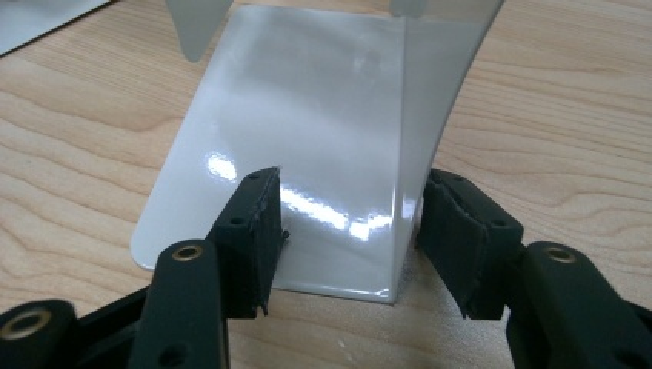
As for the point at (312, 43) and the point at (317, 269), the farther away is the point at (312, 43).
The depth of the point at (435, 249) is 87 mm.
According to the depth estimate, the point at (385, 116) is 133 mm from the camera.
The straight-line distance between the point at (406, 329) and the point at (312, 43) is 125 mm.
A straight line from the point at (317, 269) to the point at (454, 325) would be 43 mm long.
